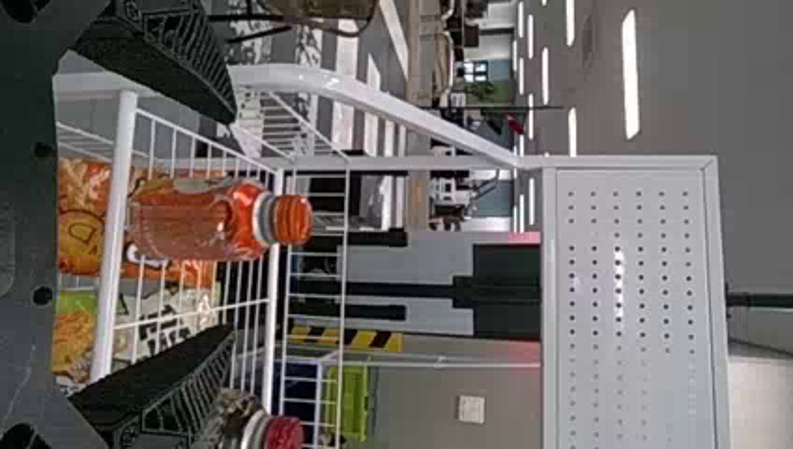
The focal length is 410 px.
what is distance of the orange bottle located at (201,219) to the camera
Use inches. 11.2 in
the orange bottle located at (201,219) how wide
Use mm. 61 mm
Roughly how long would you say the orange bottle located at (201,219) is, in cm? 13.3 cm
